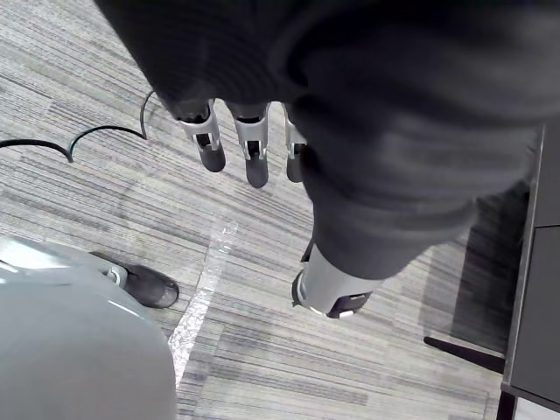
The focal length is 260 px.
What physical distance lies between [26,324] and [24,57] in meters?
0.621

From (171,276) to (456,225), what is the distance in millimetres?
612

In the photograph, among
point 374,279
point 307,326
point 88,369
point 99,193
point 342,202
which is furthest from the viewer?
point 307,326

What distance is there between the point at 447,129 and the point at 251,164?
0.144 metres

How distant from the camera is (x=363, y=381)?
0.768 meters

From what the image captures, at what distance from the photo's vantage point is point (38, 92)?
1.682ft

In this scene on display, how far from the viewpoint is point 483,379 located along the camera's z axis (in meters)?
0.967

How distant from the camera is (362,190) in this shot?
0.218ft

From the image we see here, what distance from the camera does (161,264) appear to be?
1.909 ft

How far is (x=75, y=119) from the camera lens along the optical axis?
53.4cm

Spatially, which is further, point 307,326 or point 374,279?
point 307,326

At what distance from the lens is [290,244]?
2.287 ft

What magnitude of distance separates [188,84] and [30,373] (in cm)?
18.5

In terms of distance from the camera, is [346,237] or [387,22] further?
[346,237]

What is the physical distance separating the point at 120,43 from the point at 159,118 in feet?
0.559

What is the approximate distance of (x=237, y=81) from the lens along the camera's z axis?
71 millimetres

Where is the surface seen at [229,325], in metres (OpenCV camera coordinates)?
(-0.134, 0.250, 0.628)

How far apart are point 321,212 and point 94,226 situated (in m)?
0.608

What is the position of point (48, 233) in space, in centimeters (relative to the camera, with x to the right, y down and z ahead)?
(-45.7, 2.5, 51.2)

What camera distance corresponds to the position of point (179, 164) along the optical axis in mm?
603

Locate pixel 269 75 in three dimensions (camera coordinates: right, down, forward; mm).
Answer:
(-4, -35, 65)

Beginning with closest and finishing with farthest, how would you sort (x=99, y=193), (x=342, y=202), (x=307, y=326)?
(x=342, y=202) < (x=99, y=193) < (x=307, y=326)

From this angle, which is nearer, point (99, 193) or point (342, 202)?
point (342, 202)
